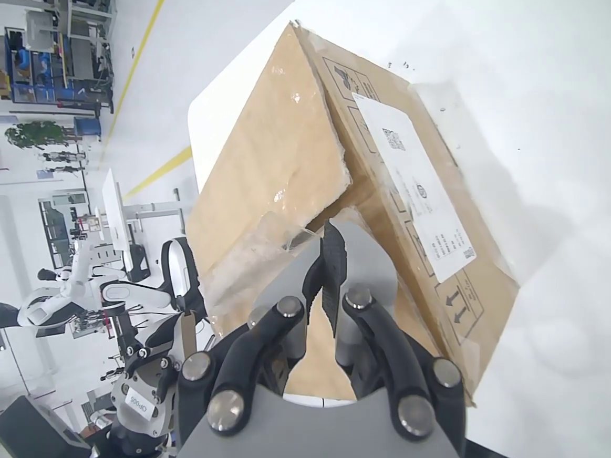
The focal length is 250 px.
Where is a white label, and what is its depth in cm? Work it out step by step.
Location: (416, 183)
Endpoints: (380, 102), (458, 270)
Apparent size = √((458 - 380)² + (270 - 102)²) = 185 px
Physical size ≈ 13.0 cm
Distance from the camera = focal length × physical size / apparent size = 250 × 13.0 / 185 = 17.6 cm
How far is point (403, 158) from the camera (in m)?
0.170
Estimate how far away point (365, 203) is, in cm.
14.0
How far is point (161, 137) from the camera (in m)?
2.623
